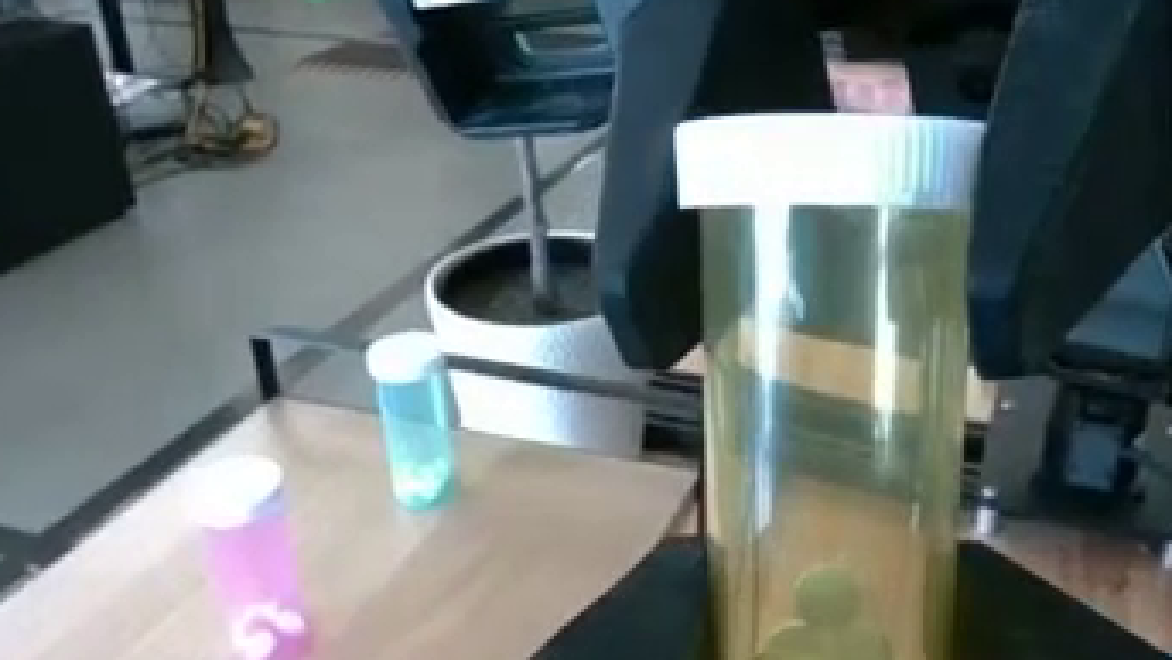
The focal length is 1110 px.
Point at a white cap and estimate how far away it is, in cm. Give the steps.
Location: (753, 159)
Edge pixels: (678, 160), (975, 160)
Size in the image = 975 - 678 = 297 px
Actual size: about 2.5 cm
Distance from the camera = focal length * actual size / size in the image = 1110 * 2.5 / 297 = 9.3 cm
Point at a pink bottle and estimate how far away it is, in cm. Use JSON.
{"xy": [237, 500], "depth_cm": 32.0}
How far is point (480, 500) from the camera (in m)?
0.416
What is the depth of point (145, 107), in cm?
386.6
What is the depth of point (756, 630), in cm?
9.5
